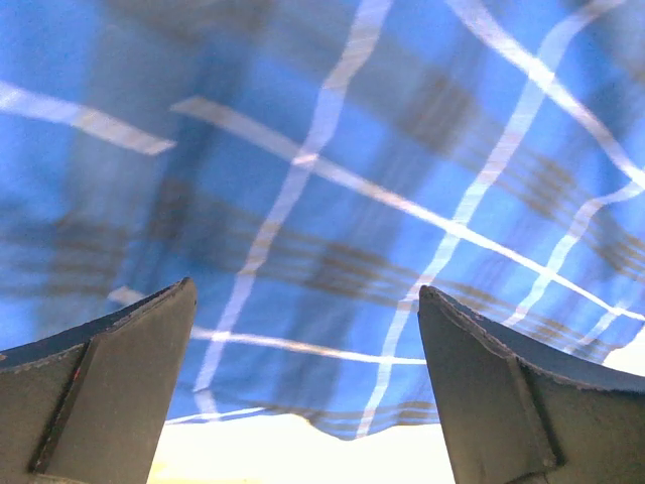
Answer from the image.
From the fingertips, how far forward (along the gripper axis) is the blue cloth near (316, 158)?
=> 8.1 centimetres.
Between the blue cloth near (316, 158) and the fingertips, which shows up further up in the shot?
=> The blue cloth near (316, 158).
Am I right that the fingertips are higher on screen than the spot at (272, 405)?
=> Yes.
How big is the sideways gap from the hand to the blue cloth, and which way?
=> 0.3 centimetres right.
